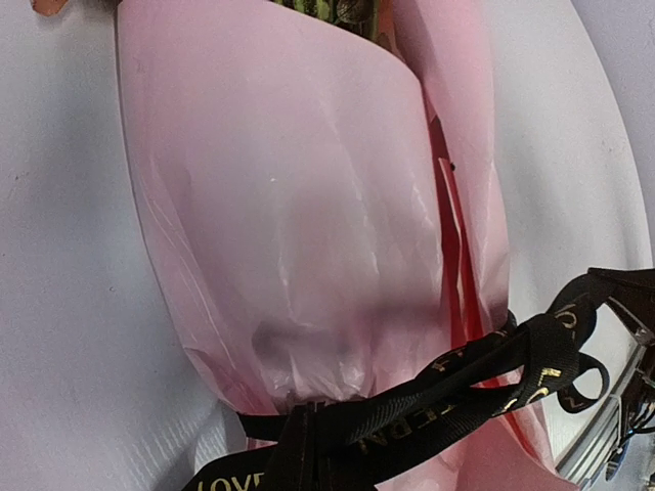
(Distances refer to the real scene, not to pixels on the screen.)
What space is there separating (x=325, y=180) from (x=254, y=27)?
0.168 ft

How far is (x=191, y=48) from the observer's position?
9.0cm

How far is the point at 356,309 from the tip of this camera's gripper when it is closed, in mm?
35

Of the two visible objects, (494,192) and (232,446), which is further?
(232,446)

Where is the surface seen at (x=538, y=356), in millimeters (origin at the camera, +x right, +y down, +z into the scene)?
(69, 37, 90)

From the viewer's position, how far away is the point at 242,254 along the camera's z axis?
99mm

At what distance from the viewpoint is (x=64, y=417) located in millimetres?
111

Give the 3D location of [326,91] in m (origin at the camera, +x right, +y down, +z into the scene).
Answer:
(0.002, -0.043, 0.095)

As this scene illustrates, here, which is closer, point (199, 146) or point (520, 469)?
point (199, 146)

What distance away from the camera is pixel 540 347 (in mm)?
92

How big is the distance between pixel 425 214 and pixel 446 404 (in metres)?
0.059

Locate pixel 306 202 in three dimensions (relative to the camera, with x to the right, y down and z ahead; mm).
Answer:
(-4, -11, 99)

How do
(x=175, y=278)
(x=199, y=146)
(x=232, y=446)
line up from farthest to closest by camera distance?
(x=232, y=446) → (x=175, y=278) → (x=199, y=146)

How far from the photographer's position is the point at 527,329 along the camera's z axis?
0.318 ft

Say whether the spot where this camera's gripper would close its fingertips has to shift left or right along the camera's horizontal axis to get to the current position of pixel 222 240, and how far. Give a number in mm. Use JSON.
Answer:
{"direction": "left", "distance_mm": 29}

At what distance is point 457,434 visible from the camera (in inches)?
3.15

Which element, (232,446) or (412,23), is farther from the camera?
(232,446)

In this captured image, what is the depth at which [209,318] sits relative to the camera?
0.112 metres

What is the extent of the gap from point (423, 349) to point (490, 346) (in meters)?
0.025

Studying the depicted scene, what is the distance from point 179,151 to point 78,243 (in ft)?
0.231

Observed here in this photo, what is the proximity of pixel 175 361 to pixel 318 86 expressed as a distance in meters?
0.121

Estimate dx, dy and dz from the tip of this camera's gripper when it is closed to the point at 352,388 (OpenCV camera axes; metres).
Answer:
(0.010, -0.004, 0.011)

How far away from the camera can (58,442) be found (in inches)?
4.22

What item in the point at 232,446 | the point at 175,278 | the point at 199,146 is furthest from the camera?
the point at 232,446

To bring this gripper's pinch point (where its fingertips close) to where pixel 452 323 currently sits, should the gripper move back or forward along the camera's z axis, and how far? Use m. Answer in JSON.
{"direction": "forward", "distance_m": 0.023}

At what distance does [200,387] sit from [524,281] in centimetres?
22.5

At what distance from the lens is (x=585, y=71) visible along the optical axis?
0.344m
